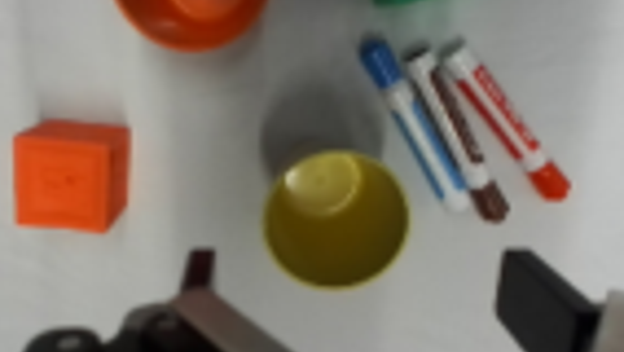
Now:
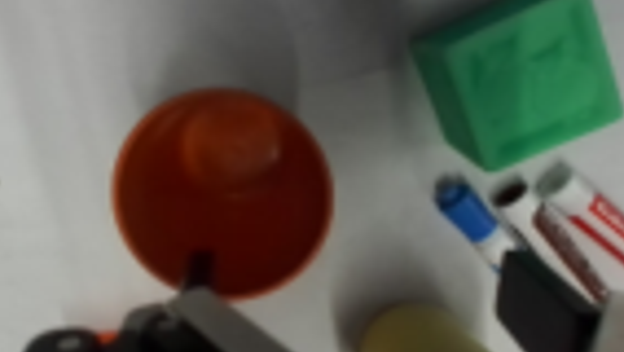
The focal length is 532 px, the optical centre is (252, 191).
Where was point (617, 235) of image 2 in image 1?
[491, 101]
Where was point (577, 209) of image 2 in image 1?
[464, 73]
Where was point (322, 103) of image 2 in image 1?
out of view
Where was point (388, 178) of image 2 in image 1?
[324, 26]
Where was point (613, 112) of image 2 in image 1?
out of view
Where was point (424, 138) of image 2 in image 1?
out of view
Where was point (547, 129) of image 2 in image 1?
out of view
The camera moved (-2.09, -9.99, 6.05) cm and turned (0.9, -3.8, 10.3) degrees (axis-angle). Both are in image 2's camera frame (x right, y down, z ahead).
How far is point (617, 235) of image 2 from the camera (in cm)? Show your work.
Same point in image 1: (491, 101)
Lens distortion: small
With the camera's turn undone = (491, 101) rotated by (-0.9, 3.8, -10.3) degrees = (514, 61)
Parallax in y = 61 - 235 = -174 px
Pixels from centre = 61 - 191 = -130 px
Depth = (focal length * move down - pixels from centre * move ahead) / parallax = (532 * (-9.99) - (-130) * 6.05) / (-174) = (-5314.68 - (-786.5)) / (-174) = -4528.18 / (-174) = 26.0 cm
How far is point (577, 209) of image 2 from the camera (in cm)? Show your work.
Same point in image 1: (464, 73)
Lens distortion: small
With the camera's turn undone = (464, 73) rotated by (-0.9, 3.8, -10.3) degrees = (480, 39)
Parallax in y = 39 - 209 = -170 px
Pixels from centre = 39 - 191 = -152 px
Depth = (focal length * move down - pixels from centre * move ahead) / parallax = (532 * (-9.99) - (-152) * 6.05) / (-170) = (-5314.68 - (-919.6)) / (-170) = -4395.08 / (-170) = 25.9 cm
